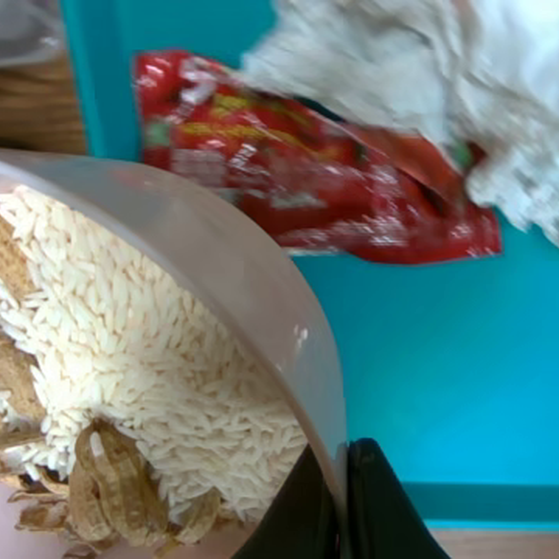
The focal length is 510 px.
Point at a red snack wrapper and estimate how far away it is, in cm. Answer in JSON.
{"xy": [348, 188], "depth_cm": 18.3}
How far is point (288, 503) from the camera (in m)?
0.067
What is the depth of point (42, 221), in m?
0.107
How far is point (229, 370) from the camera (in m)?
0.111
